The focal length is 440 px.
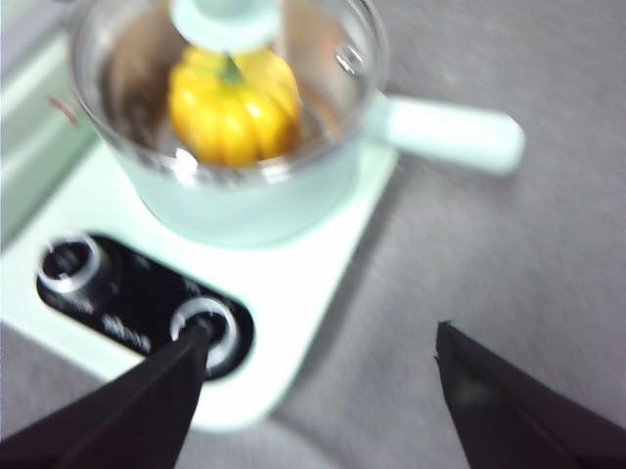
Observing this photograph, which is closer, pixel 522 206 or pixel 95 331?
pixel 95 331

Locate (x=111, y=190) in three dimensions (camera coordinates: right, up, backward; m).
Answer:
(-0.135, 0.028, -0.285)

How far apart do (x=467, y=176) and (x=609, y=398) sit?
0.631ft

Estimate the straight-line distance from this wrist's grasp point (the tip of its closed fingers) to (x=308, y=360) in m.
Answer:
0.190

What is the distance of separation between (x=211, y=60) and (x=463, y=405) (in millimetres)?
239

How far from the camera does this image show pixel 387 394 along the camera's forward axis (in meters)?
0.298

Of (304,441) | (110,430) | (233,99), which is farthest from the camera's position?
(304,441)

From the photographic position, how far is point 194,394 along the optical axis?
111 mm

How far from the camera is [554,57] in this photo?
0.440 meters

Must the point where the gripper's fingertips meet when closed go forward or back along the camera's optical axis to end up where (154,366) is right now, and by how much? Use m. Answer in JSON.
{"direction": "back", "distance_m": 0.027}

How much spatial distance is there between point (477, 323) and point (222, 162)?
0.213m

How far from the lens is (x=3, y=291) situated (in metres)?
0.253

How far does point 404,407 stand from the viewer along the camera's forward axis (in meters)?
0.295

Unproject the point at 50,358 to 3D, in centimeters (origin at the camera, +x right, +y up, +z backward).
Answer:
(-17.9, -8.3, -29.3)

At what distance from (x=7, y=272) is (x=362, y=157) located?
0.757ft

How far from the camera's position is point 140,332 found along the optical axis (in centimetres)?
24.8

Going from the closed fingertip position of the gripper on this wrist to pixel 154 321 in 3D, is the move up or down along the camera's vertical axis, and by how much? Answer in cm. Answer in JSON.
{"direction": "down", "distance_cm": 2.1}

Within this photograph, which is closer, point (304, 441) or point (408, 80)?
point (304, 441)

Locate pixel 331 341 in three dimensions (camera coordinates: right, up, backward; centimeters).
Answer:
(0.7, -7.6, -31.0)

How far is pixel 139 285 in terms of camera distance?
259 millimetres

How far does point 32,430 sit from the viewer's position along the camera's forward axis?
7.3 centimetres

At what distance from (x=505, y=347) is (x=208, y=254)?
216mm

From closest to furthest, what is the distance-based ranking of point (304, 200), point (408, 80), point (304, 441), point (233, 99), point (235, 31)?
point (235, 31) < point (304, 200) < point (233, 99) < point (304, 441) < point (408, 80)

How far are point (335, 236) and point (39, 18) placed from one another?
0.694ft

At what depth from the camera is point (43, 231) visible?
0.270m

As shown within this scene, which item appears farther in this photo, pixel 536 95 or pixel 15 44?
pixel 536 95

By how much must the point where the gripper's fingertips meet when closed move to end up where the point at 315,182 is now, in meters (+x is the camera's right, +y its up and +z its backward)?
(-0.004, 0.056, -0.103)
